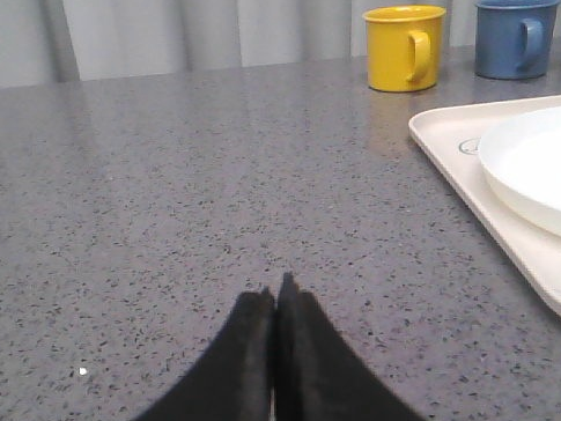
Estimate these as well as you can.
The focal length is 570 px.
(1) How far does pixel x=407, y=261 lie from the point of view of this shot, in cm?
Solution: 27.3 centimeters
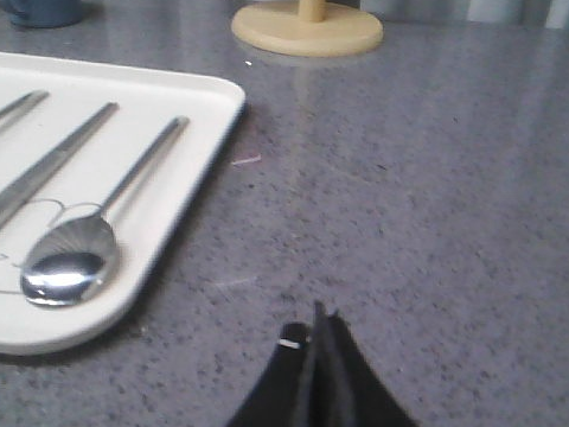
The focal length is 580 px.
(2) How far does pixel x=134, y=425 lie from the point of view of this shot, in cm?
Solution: 20.1 centimeters
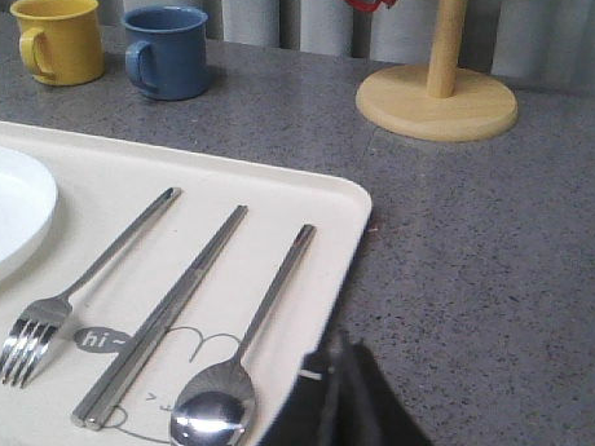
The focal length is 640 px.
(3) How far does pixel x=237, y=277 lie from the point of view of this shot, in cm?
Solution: 38.6 centimeters
